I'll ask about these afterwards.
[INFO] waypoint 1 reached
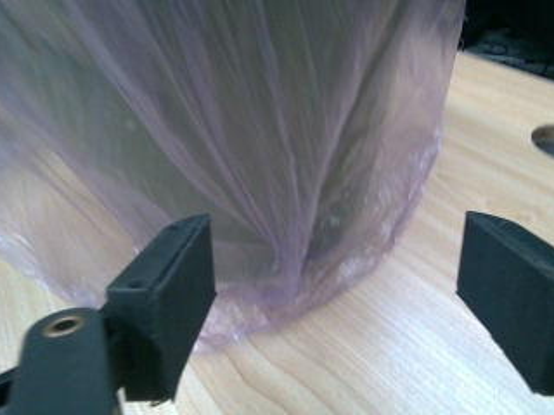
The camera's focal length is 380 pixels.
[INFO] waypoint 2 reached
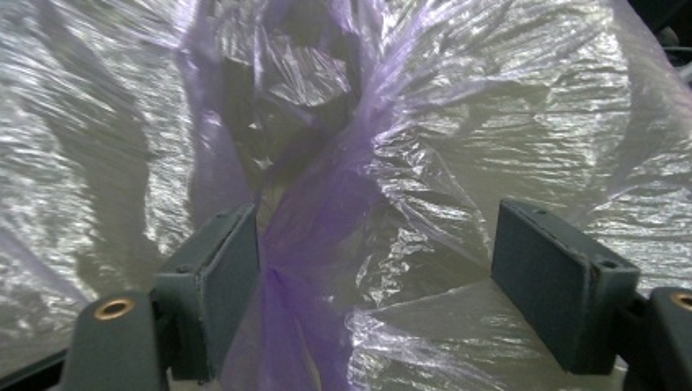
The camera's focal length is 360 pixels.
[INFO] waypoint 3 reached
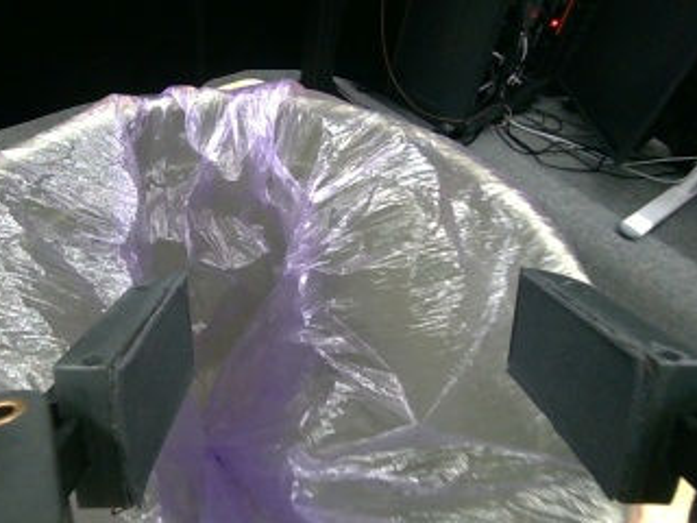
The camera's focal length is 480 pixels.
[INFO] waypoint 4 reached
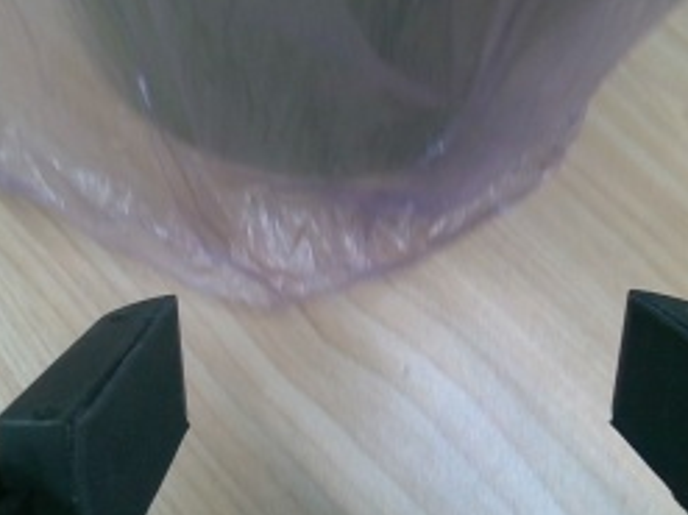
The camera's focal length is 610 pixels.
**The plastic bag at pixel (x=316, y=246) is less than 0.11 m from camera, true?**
No.

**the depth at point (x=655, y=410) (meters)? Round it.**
About 0.09 m.

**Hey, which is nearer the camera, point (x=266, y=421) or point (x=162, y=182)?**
Point (x=266, y=421).

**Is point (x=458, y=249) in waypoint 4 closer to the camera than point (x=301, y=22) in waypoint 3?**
Yes.

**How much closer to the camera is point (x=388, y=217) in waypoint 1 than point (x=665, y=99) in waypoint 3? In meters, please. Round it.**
1.15 m.

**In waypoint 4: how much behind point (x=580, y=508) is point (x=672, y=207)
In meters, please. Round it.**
About 0.06 m.

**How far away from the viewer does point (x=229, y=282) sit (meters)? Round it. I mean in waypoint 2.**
About 0.08 m.

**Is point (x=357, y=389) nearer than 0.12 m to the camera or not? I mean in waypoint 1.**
No.

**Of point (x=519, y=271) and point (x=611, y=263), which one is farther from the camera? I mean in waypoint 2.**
Point (x=519, y=271).

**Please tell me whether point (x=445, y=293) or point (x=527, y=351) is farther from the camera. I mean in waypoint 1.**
Point (x=445, y=293).

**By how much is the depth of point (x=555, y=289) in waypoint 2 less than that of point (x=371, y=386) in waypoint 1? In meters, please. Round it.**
0.10 m.

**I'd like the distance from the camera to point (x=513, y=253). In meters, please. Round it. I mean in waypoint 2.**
About 0.09 m.

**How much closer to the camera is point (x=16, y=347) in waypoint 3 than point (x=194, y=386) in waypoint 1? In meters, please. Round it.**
0.06 m.

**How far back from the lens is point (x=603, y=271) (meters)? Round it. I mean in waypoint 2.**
About 0.06 m.

